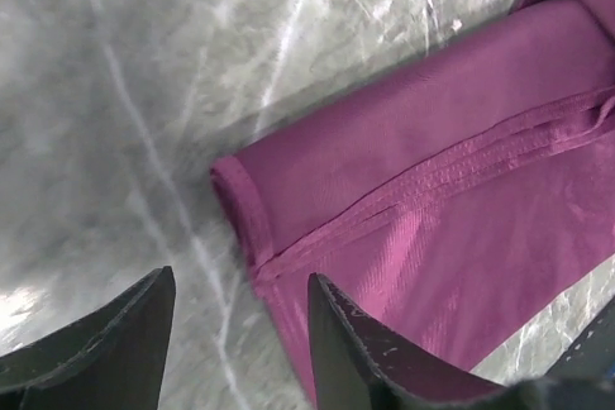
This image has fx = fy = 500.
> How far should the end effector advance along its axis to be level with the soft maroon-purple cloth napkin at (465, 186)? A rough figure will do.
8cm
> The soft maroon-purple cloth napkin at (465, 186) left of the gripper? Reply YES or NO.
NO
